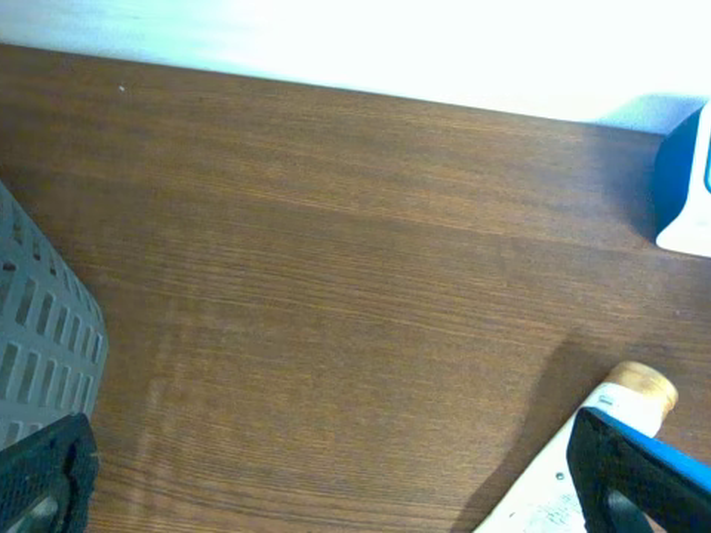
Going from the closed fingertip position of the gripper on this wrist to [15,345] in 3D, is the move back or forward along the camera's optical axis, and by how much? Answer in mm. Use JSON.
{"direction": "forward", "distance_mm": 146}

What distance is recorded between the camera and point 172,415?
38.7 centimetres

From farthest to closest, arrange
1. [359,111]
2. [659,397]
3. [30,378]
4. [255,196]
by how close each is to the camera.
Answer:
[359,111], [255,196], [659,397], [30,378]

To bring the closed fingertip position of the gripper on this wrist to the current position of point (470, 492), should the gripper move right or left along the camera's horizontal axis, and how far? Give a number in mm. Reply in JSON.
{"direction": "right", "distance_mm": 95}

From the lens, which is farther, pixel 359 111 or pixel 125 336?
pixel 359 111

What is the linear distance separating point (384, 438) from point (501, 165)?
29.5 centimetres

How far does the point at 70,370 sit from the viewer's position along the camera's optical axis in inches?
12.52

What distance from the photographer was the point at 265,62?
0.508m

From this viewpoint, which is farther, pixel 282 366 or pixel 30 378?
pixel 282 366

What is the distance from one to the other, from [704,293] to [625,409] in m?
0.171

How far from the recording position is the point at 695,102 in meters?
0.486

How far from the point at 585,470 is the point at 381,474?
31.8 centimetres

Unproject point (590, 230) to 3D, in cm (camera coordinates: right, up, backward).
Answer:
(22.9, 3.6, -47.8)

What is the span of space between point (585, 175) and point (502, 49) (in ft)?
0.505

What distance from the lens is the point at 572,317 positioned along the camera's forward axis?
1.455ft

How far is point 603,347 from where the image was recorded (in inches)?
17.12

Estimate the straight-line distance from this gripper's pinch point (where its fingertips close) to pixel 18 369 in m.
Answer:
0.232

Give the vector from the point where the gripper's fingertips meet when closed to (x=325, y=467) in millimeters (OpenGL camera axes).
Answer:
(-20, -126, -286)

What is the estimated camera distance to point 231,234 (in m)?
0.449

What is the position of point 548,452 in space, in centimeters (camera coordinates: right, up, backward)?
(15.5, -15.0, -39.1)

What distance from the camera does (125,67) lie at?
1.682 ft

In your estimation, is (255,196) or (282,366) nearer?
(282,366)

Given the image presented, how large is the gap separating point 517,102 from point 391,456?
0.381 metres

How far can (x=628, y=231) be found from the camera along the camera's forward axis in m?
0.480

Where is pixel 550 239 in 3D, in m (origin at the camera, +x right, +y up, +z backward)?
(0.188, 0.026, -0.472)

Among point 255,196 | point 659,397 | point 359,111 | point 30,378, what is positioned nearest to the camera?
point 30,378

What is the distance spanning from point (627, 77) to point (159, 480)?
550 mm
